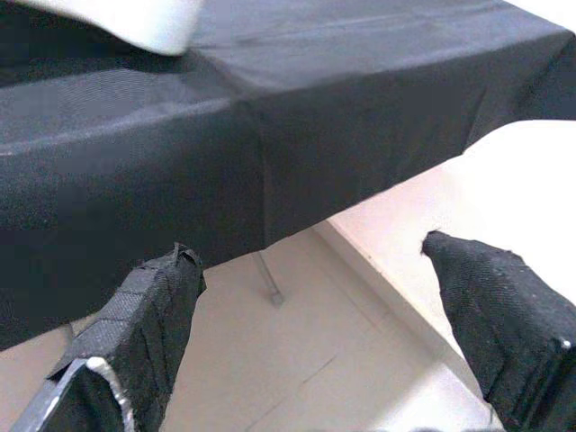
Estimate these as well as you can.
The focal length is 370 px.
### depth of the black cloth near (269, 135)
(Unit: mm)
212 millimeters

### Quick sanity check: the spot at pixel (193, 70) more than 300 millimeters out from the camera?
Nope

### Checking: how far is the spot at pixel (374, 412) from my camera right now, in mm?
819 millimeters

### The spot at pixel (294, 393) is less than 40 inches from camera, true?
Yep

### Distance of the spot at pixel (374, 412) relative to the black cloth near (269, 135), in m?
0.809 meters

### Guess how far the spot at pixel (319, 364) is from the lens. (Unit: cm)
86.0 centimeters

